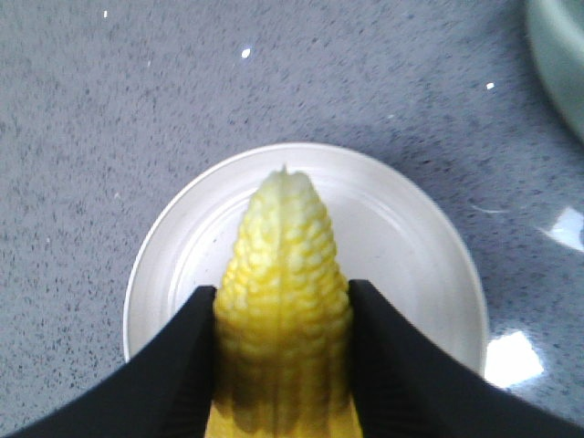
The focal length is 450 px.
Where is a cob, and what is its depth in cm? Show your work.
Pixel: (280, 307)
Edges: (213, 303), (349, 303)
Apparent size = 349 - 213 = 136 px
Physical size: about 3.1 cm
Distance = focal length * physical size / apparent size = 450 * 3.1 / 136 = 10.3 cm
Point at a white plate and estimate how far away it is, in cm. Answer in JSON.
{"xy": [398, 242], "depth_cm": 24.8}
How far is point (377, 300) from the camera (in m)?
0.103
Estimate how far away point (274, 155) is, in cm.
26.9
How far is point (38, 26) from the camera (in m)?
0.356
